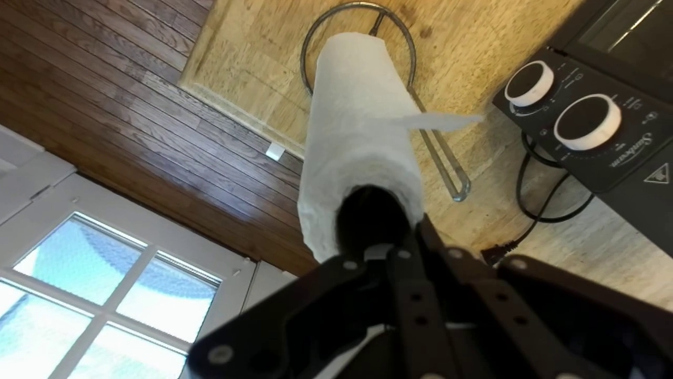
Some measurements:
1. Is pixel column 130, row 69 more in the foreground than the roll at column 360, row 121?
no
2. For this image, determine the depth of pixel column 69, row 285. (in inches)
49.6 in
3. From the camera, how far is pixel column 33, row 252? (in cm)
127.0 cm
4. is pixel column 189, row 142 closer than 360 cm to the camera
yes
